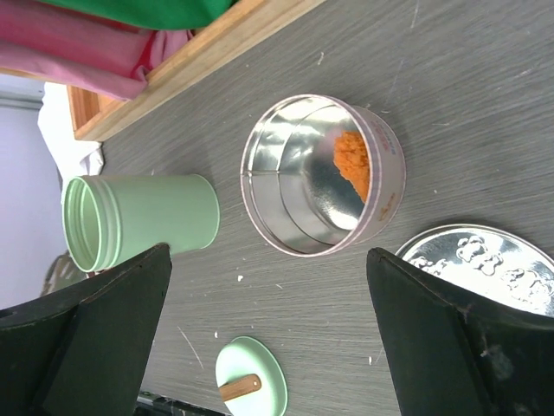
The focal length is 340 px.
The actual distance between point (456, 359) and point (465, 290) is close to 2.3 cm.
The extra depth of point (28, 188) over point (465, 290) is 74.9 cm.
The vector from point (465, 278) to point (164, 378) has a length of 52.6 cm.
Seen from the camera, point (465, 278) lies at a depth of 26.4 cm.
